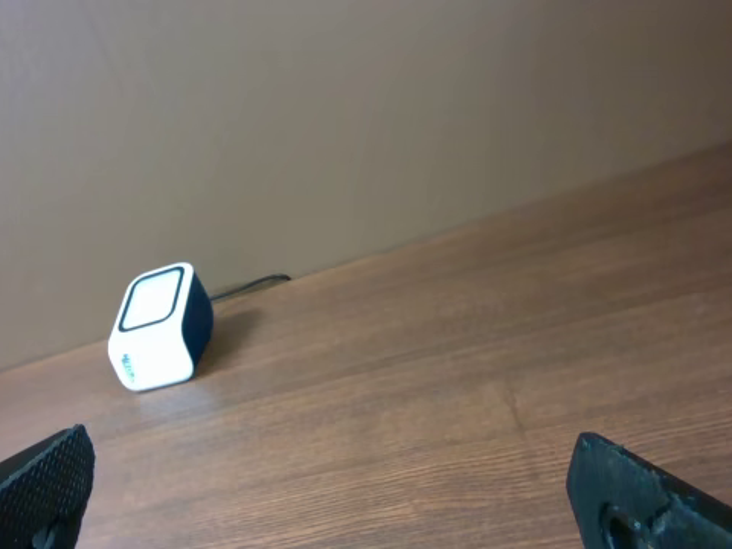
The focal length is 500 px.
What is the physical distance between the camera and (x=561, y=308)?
0.414 metres

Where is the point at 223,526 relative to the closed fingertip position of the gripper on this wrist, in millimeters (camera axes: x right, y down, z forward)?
(-88, 134, 227)

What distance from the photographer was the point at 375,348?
44.7 centimetres

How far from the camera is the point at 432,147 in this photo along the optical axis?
574mm

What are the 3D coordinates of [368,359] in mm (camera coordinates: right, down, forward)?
(1, 74, 437)

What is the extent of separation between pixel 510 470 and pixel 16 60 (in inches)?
24.17

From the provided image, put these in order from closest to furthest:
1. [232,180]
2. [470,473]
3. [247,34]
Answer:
1. [470,473]
2. [247,34]
3. [232,180]

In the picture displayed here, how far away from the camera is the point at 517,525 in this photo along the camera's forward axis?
266mm

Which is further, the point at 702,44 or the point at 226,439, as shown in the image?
the point at 702,44

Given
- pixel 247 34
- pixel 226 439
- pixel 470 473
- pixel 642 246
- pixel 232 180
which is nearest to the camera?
pixel 470 473

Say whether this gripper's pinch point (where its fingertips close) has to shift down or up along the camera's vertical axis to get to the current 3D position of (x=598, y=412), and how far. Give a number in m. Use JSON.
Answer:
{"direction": "down", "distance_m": 0.050}

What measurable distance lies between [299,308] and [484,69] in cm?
32.9

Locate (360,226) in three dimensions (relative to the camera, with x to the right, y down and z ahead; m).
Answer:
(-0.008, -0.059, 0.615)

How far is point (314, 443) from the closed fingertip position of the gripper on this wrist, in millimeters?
287

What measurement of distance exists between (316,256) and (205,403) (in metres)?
0.243

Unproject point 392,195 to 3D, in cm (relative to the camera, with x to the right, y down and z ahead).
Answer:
(3.1, -9.4, 59.8)

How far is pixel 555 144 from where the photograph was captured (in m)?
0.581

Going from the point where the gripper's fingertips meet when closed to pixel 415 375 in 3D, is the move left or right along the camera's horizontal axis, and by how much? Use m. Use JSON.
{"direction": "right", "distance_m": 0.046}

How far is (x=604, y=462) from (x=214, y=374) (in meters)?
0.458

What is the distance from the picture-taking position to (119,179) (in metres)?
0.570

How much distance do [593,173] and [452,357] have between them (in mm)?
335

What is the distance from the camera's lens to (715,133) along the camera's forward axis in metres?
0.584

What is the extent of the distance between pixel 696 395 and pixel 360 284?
335mm

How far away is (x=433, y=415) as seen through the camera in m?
0.354

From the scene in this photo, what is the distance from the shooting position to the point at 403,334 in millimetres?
451

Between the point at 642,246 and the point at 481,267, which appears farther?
the point at 481,267
